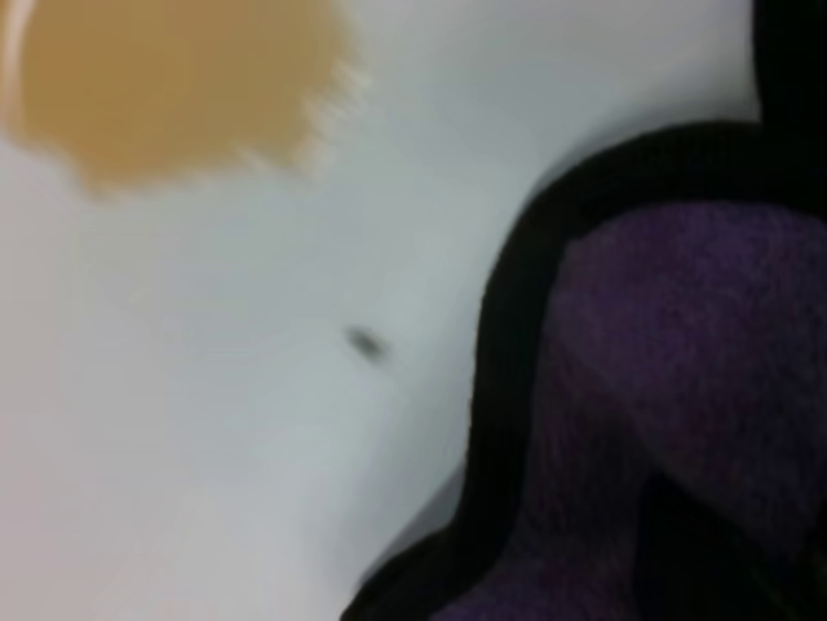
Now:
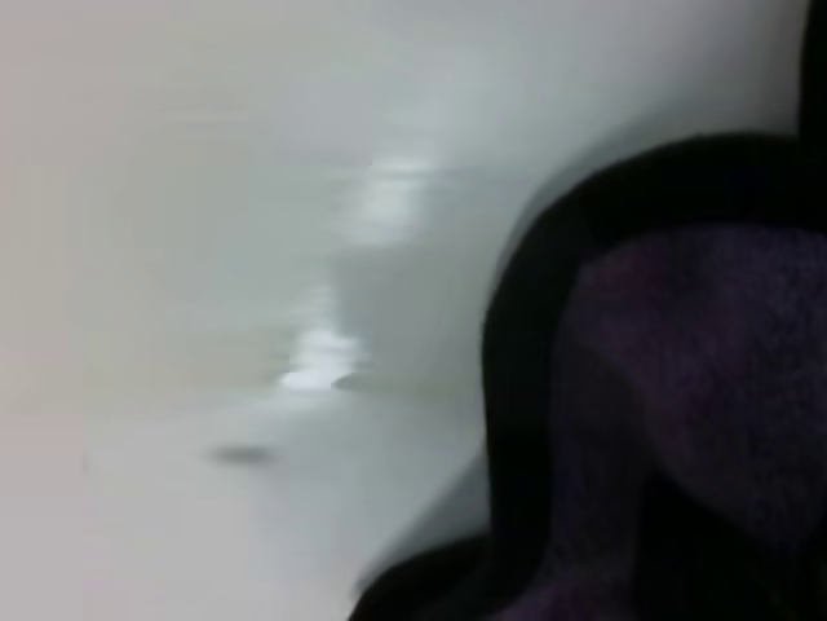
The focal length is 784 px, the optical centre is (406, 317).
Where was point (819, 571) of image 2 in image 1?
on the gripper
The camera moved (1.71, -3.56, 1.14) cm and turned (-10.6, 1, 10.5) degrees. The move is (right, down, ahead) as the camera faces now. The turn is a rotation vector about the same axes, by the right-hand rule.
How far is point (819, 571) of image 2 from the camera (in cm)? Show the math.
Same point in image 1: it moves with the camera, so can't triangulate
Depth by eye ≈ 10.6 cm
